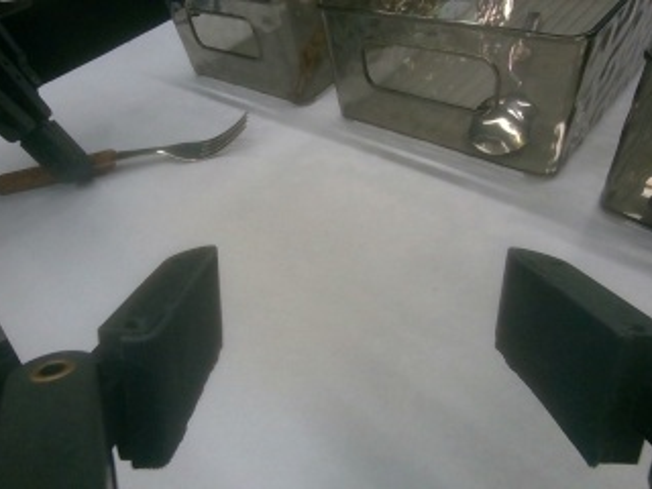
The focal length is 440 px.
The 3D distance between the surface at [445, 184] and the surface at [164, 184] comes to 183 millimetres.
From where the picture was taken, the surface at [490, 457] is about 153 millimetres away.
Between the surface at [591, 359] and the surface at [308, 186], the one more in the foreground is the surface at [591, 359].
Looking at the surface at [164, 184] and the surface at [445, 184], what sits nearer the lens is the surface at [445, 184].
The camera sees the surface at [365, 82] at a depth of 274 millimetres.
